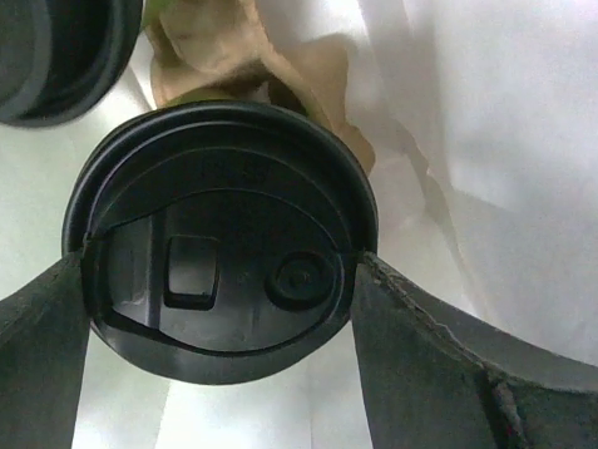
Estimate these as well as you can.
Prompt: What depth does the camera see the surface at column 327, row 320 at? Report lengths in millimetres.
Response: 150 mm

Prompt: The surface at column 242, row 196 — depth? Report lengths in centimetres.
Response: 13.5 cm

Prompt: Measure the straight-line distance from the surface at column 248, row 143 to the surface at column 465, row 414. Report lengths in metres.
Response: 0.080 m

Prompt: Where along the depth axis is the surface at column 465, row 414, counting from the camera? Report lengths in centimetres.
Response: 8.1 cm

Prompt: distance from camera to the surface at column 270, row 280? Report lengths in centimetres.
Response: 14.4 cm

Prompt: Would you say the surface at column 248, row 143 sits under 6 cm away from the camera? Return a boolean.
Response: false

